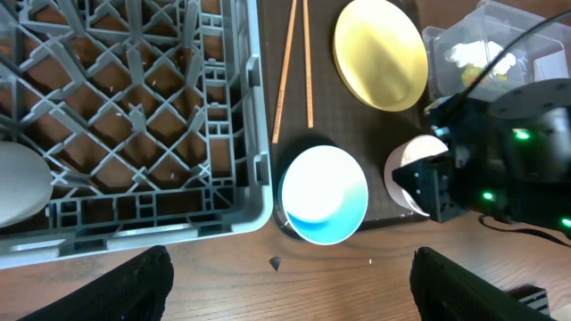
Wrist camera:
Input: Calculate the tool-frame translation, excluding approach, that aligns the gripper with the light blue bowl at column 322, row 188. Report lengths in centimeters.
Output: right: 4.8; down: 13.7
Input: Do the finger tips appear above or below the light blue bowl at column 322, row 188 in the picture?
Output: below
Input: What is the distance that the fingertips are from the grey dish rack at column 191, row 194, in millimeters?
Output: 255
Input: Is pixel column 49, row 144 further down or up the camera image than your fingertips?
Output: up
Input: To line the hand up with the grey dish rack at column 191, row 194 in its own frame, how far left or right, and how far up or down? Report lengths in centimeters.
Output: left: 10.8; down: 10.6
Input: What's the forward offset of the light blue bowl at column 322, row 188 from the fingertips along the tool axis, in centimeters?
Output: 27.0
